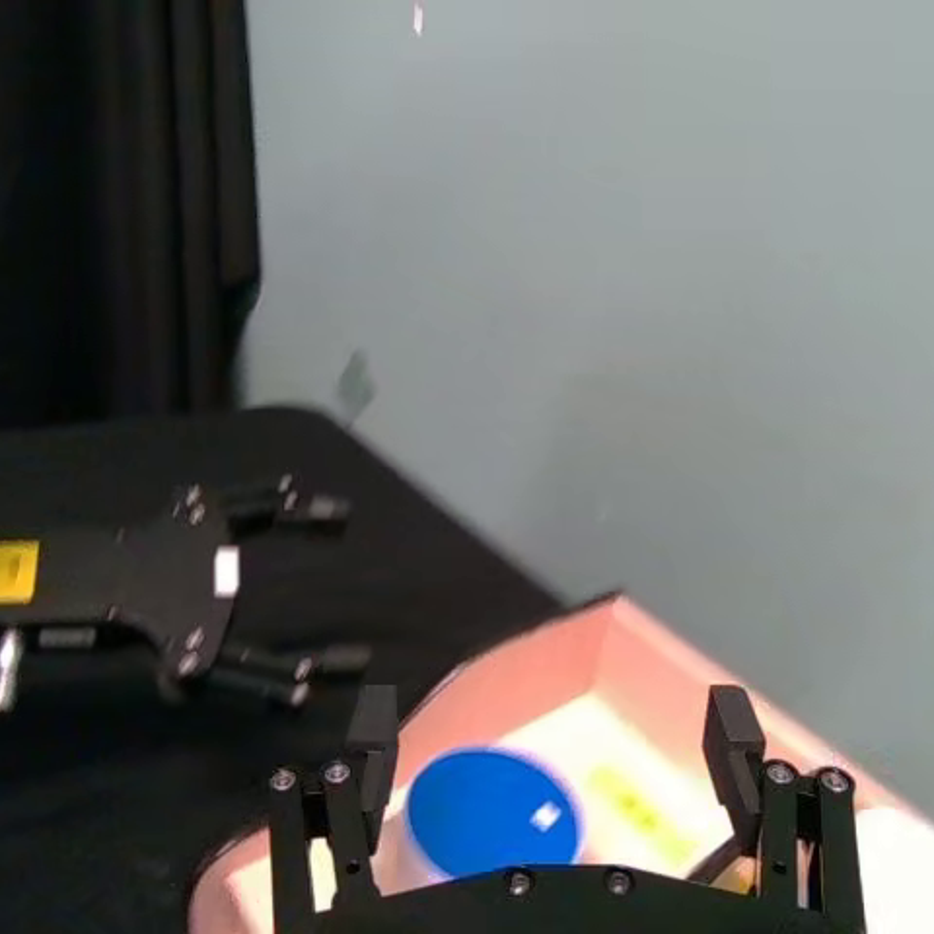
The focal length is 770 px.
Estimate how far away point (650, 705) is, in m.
0.329
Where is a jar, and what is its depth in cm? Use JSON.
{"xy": [493, 814], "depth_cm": 21.8}
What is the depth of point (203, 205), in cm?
83.1
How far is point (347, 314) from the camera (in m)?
0.768
